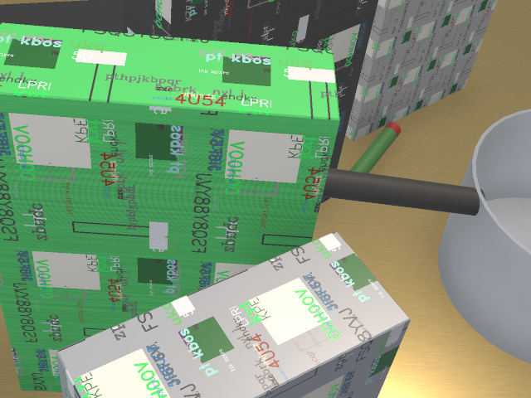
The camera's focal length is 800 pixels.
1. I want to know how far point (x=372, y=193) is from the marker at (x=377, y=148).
20.3 centimetres
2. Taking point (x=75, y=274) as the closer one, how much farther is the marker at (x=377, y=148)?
30.1 centimetres
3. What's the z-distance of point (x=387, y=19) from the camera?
71.0 centimetres
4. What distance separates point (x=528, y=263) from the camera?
59.0 centimetres
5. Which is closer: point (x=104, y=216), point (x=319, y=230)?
point (x=104, y=216)
